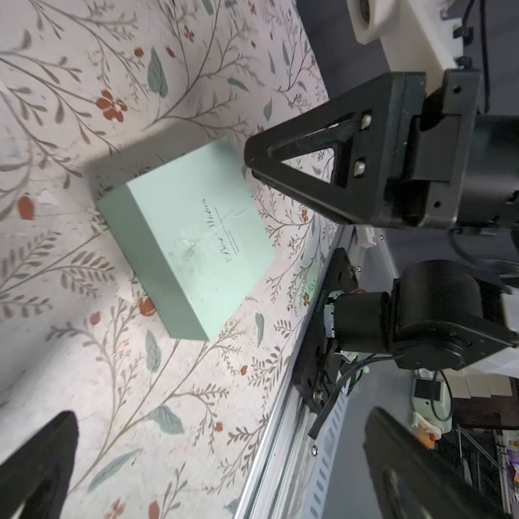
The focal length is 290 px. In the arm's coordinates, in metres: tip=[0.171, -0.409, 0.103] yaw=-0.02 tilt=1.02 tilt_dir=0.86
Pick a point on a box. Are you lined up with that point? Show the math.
Box: pixel (181, 217)
Where the gripper would land if it went straight down: (100, 392)
Offset right in the image ≈ 0.018 m
Offset up in the image ≈ 0.086 m
Image right, in the arm's axes = (cos(yaw), sin(yaw)) = (cos(-0.02), sin(-0.02)) = (1.000, -0.020)
Image up, in the arm's axes = (-sin(yaw), cos(yaw)) = (0.020, 1.000)
Move = offset right × image right + offset up × image up = 0.018 × (1.000, -0.020) + 0.086 × (0.020, 1.000) = (0.020, 0.086) m
Target = tip + move = (0.171, -0.409) + (0.020, 0.086) = (0.191, -0.323) m
Length of the move = √(0.020² + 0.086²) = 0.088 m
Lined up (within 0.02 m)? 0.088 ≥ 0.02, so no
